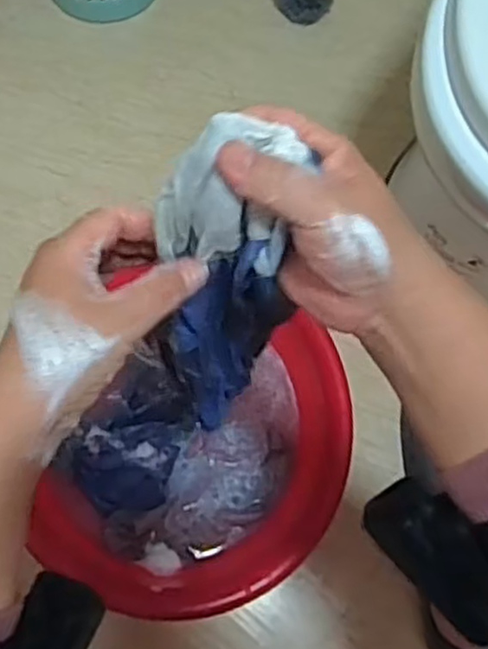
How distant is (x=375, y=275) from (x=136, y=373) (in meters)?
0.53

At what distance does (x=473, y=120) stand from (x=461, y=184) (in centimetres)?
5.3

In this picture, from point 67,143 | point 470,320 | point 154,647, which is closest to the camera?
point 470,320

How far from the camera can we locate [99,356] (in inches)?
12.78

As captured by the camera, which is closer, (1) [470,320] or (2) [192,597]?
(1) [470,320]

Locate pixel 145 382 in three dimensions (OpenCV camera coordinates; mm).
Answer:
(-116, 62, 818)

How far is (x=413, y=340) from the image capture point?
0.34 metres

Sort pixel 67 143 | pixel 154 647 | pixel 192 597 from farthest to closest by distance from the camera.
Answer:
1. pixel 67 143
2. pixel 154 647
3. pixel 192 597

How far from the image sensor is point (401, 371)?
1.152ft

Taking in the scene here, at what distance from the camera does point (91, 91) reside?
3.183ft

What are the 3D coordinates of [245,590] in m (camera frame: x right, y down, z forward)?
(-0.005, 0.233, 0.705)

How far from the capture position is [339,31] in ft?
3.58

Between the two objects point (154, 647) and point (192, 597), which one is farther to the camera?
point (154, 647)

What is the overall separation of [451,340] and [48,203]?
70.1cm

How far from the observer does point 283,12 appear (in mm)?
1001

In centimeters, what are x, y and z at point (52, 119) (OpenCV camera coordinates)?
(-28.2, -30.1, 95.0)

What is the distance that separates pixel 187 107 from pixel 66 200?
22.7cm

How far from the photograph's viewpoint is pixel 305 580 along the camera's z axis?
0.82 m

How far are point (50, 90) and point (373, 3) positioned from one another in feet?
1.82

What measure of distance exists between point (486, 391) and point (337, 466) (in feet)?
1.43

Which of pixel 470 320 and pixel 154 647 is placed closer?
pixel 470 320

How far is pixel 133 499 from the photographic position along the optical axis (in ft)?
2.52

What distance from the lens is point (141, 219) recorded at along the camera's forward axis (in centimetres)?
37.2
